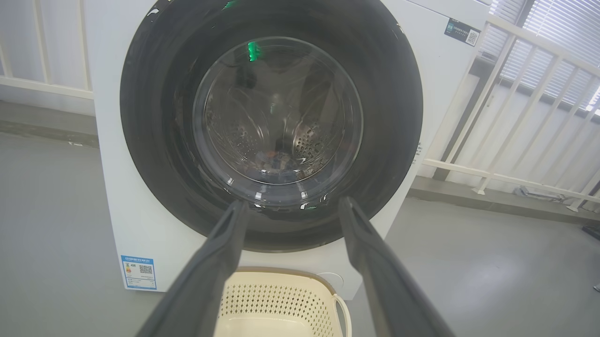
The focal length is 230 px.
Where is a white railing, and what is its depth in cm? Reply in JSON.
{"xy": [534, 179], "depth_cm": 171.4}
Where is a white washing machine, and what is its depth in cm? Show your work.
Pixel: (269, 97)
Edges: (101, 149), (426, 149)
Span in pixels = 426 - 101 = 325 px
Actual span ≈ 60.3 cm
Distance = focal length × actual span / span in pixels = 230 × 60.3 / 325 = 42.7 cm
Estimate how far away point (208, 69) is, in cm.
35.4
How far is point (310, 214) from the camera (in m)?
0.475
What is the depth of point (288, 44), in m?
0.345
